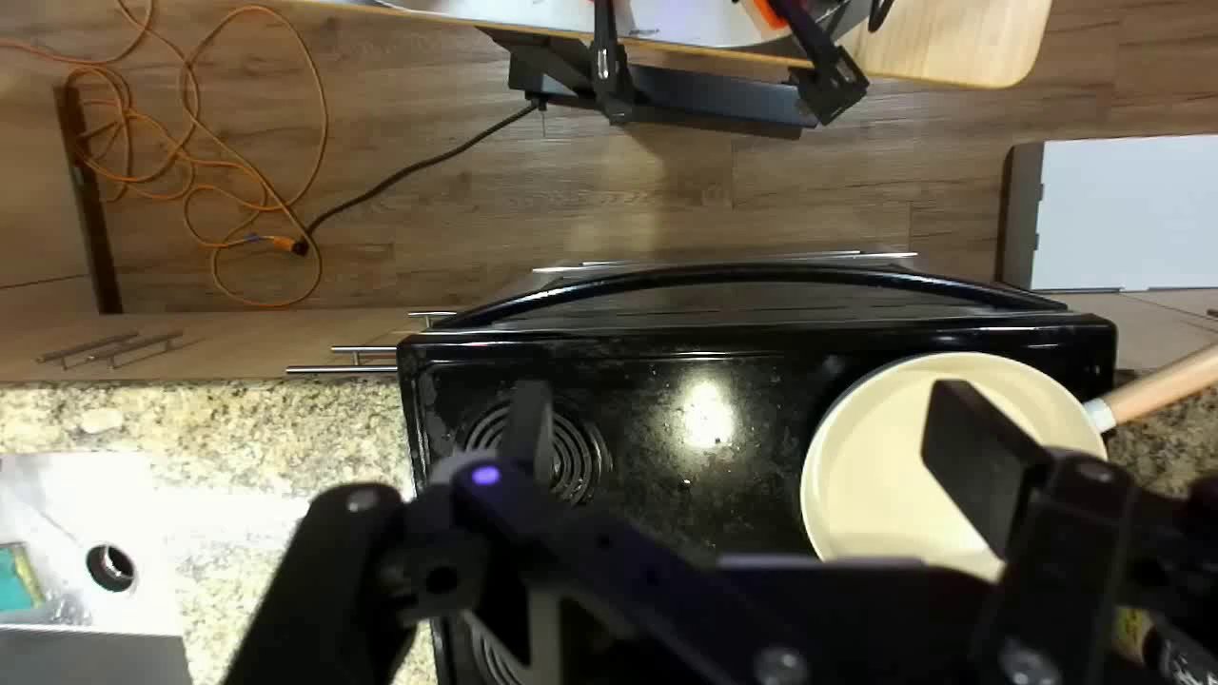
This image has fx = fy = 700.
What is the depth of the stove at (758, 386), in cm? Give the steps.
True size ≈ 31.5 cm
Edges: (753, 280), (766, 552)
Size in pixels = √((766 − 753)² + (552 − 280)²) = 272 px
Depth = focal length × true size / size in pixels = 700 × 31.5 / 272 = 81.1 cm
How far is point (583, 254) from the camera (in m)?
1.619
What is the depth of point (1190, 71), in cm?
140.9
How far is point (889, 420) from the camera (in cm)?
71.8
